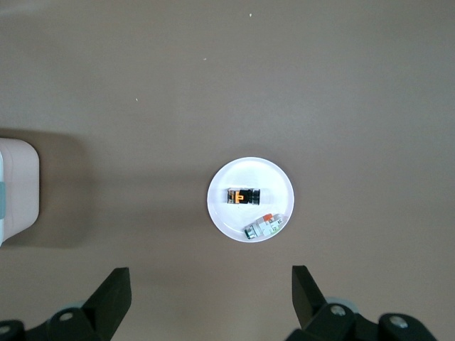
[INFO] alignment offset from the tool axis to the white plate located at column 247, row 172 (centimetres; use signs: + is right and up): (5.3, 0.9)
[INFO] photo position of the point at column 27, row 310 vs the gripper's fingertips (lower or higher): lower
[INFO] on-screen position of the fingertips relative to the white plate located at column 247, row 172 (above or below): below
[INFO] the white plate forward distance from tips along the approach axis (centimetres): 43.1
